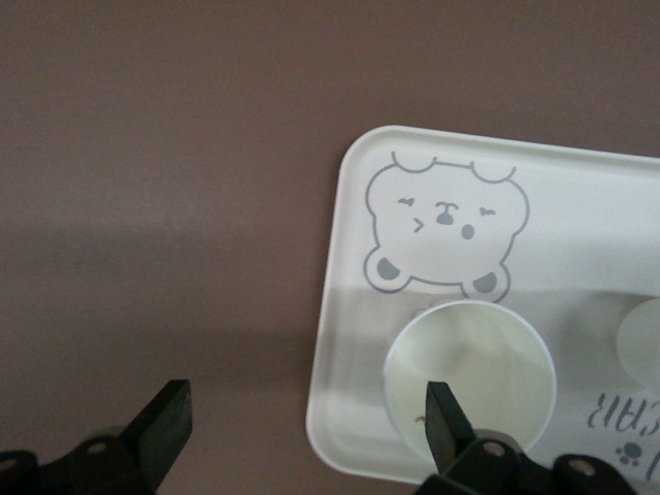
- fingertip-to-white cup seen at (475, 345) distance: 14 centimeters
- the cream bear tray seen at (541, 231) lateral side vs the fingertips: Right
- the cream bear tray seen at (541, 231) z-depth: 25 centimeters
